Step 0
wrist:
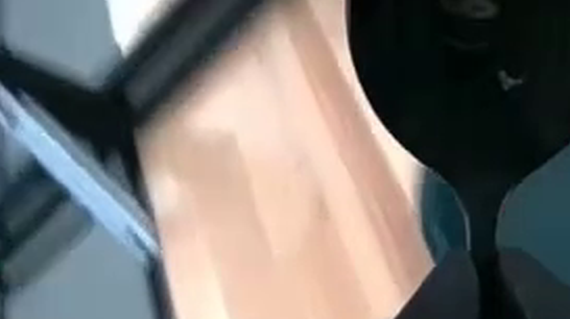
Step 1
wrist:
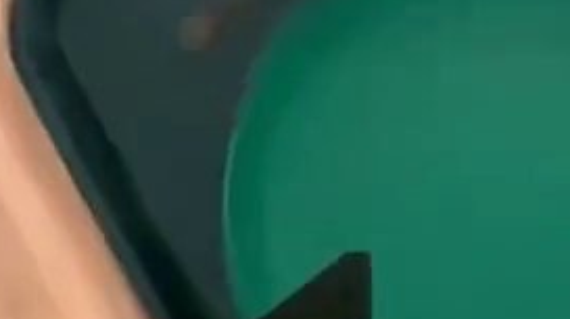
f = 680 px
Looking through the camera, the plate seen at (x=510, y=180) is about 0.317 m away.
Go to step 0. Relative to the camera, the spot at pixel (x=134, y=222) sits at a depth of 0.510 m.
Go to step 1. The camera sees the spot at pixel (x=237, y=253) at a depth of 0.355 m.
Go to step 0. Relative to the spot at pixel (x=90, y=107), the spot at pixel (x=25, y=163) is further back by 0.098 m.
